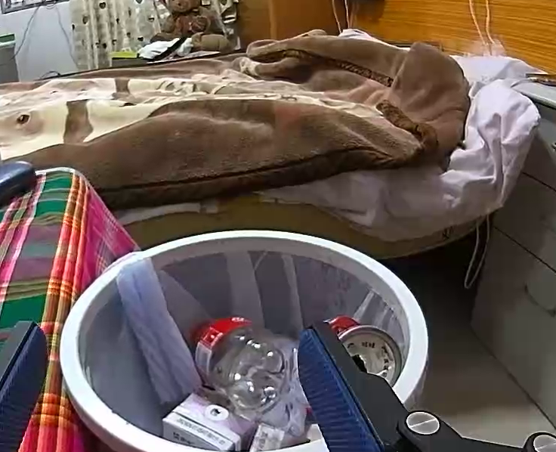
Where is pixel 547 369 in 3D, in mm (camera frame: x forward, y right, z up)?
(775, 547, -274)

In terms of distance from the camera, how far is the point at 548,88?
727 millimetres

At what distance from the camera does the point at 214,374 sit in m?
0.316

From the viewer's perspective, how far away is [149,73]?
1.770m

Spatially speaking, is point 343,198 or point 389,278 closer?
point 389,278

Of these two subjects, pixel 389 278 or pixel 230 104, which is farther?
pixel 230 104

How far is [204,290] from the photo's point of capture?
40.2 cm

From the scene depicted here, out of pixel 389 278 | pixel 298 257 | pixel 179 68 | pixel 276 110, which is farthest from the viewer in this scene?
pixel 179 68

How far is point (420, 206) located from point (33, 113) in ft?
3.134

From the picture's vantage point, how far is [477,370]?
0.911 metres

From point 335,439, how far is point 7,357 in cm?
7.5

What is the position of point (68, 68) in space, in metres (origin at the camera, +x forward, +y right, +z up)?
(2.578, -1.276, 0.999)

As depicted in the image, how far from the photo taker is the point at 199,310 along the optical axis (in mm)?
404

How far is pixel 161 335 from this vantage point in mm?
330

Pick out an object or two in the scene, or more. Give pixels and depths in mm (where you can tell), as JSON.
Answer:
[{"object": "small white box", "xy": [201, 425], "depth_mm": 271}, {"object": "white trash bin", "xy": [105, 415], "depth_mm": 215}, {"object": "grey dresser", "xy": [551, 236], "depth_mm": 757}, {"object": "clear plastic bottle", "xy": [246, 363]}]

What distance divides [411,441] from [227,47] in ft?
9.042

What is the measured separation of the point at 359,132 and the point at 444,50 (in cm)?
96.7

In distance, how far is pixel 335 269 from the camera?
378mm
